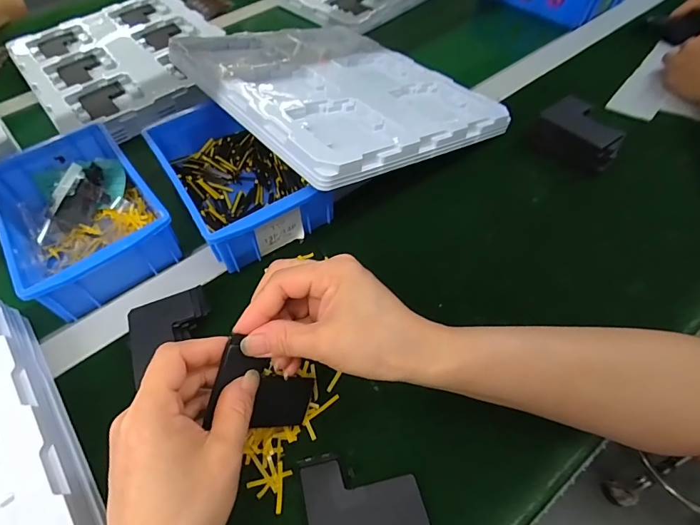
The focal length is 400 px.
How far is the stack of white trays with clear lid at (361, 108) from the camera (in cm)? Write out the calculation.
Edges: (169, 44), (510, 121)
Real size ≈ 42.8 cm
Size in pixels = sqrt((510 - 169)^2 + (121 - 44)^2) = 350 px
Depth = focal length * real size / size in pixels = 400 * 42.8 / 350 = 48.9 cm
